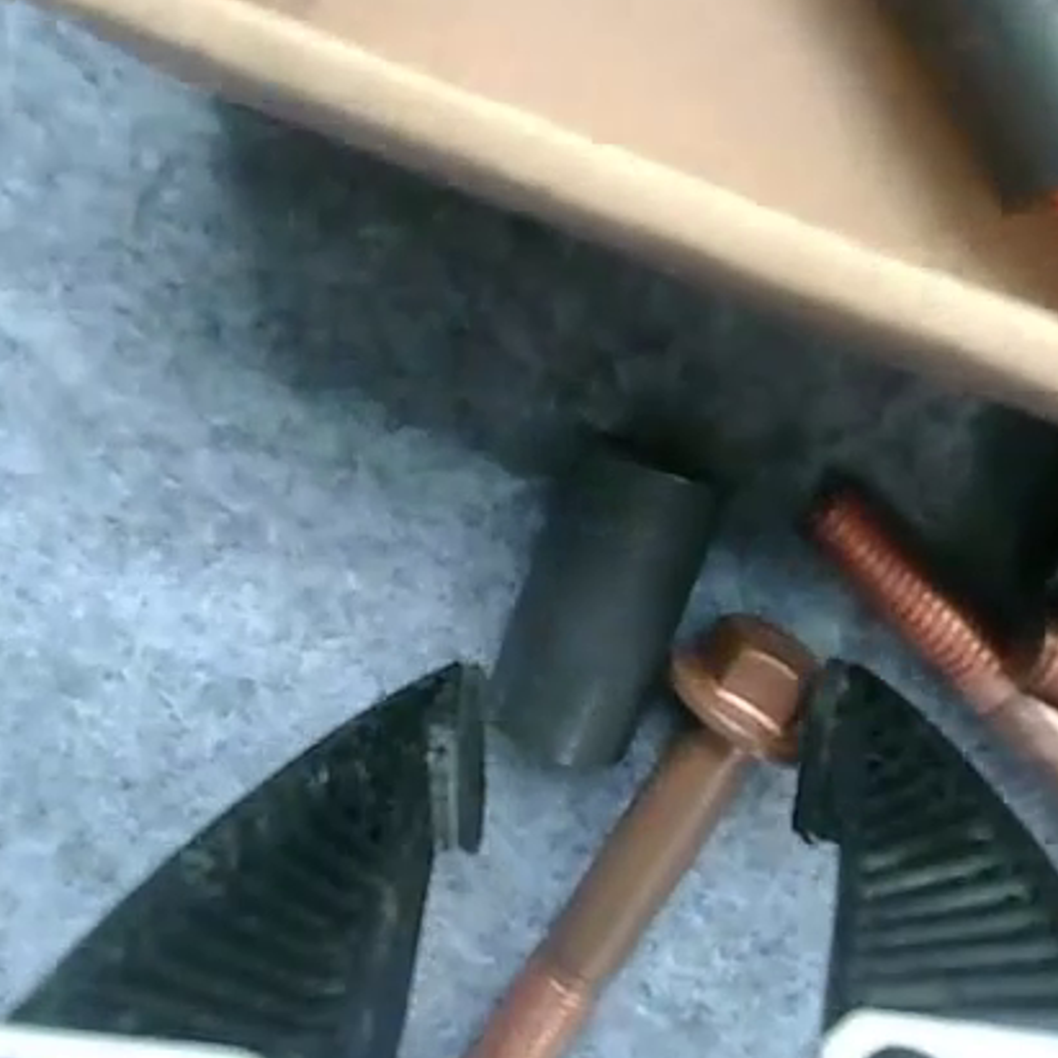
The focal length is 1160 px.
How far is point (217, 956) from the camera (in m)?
0.084
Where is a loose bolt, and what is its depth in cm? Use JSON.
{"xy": [616, 873], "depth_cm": 13.3}
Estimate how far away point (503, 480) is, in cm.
13.7
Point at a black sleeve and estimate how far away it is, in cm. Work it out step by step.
Location: (603, 603)
Edges: (548, 766), (656, 442)
Span in the image = √((656 − 548)² + (766 − 442)²) = 342 px
Physical span ≈ 3.9 cm
Distance from the camera = focal length × physical span ÷ span in the image = 1160 × 3.9 ÷ 342 = 13.2 cm
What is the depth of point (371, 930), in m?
0.090
